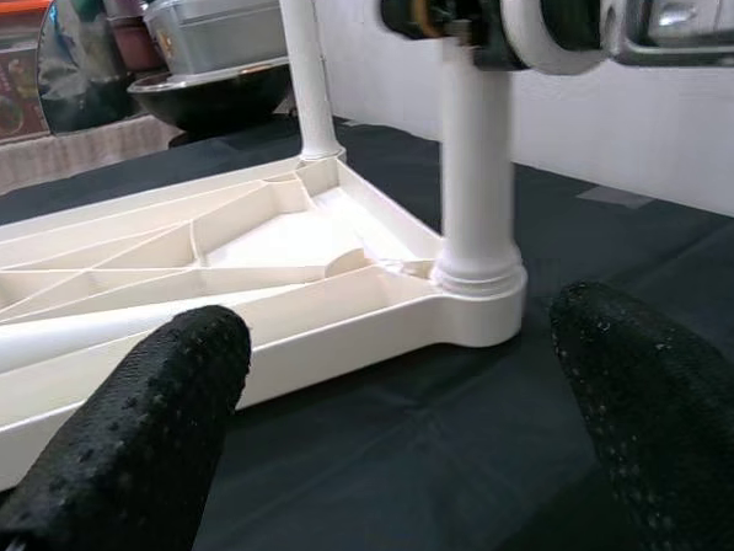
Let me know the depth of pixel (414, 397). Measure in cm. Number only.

28.3

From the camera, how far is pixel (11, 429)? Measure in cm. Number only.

21.2

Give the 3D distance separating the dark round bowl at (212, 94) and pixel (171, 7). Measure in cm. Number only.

14.7

